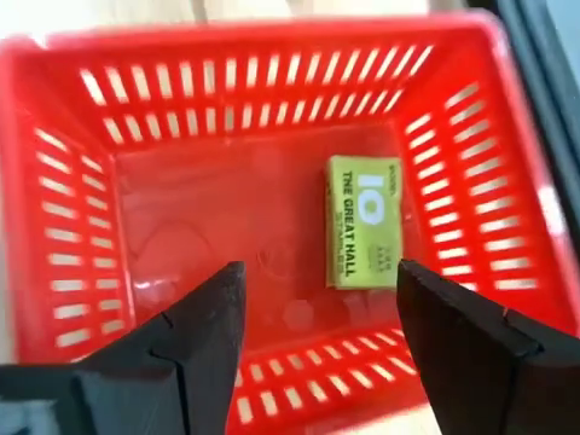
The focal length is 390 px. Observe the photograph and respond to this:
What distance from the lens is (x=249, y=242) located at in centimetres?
15.9

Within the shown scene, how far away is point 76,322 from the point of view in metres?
0.11

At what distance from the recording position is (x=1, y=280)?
140 mm

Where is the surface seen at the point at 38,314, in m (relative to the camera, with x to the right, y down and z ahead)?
(-0.062, 0.024, 0.097)

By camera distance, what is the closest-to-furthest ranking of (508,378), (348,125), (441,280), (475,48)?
(508,378) < (441,280) < (475,48) < (348,125)

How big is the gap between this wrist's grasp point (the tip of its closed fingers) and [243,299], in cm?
2.5

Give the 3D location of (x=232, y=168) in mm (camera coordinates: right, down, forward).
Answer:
(-24, -20, 163)

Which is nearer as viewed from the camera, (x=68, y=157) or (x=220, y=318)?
(x=220, y=318)

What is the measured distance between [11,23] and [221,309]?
16.0 centimetres

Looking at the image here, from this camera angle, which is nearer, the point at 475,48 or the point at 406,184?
the point at 475,48

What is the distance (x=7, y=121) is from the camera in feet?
0.32

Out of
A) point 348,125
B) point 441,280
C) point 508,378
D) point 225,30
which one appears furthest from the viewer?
point 348,125

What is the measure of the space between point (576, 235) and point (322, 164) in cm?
12.0

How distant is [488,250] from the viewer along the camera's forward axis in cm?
14.5

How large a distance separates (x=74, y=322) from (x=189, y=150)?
78 millimetres

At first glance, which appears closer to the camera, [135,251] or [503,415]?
[503,415]

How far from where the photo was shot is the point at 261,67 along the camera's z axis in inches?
5.07

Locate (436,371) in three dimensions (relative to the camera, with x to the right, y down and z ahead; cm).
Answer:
(3.2, 3.3, 8.4)

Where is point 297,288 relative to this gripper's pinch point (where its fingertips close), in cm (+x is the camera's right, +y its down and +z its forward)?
(-0.8, 1.0, 5.1)

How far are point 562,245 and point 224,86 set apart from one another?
12.1cm

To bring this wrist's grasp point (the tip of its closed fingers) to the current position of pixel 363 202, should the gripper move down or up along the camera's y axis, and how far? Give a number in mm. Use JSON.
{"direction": "up", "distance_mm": 24}

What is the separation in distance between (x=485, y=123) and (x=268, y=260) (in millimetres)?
95

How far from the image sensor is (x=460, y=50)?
0.457 feet

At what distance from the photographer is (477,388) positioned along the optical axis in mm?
69

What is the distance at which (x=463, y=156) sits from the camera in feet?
0.49

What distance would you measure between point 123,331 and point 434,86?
0.15m

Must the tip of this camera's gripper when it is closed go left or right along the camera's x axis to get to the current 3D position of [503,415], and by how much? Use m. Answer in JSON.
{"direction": "right", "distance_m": 0.023}
